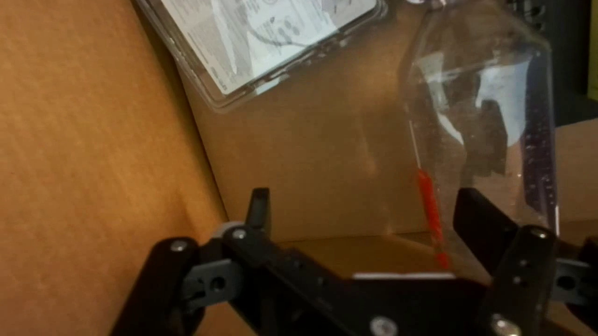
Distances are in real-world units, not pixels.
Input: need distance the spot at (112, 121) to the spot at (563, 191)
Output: 27.1 cm
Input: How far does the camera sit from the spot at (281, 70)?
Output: 19.8 cm
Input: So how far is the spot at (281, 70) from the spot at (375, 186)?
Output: 10.5 cm
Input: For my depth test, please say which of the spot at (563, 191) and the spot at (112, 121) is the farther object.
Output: the spot at (563, 191)
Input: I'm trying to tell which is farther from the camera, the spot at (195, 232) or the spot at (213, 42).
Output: the spot at (195, 232)
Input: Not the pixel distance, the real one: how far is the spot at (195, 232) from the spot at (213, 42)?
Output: 12.3 cm
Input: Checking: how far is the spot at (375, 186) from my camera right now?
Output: 24.3 cm
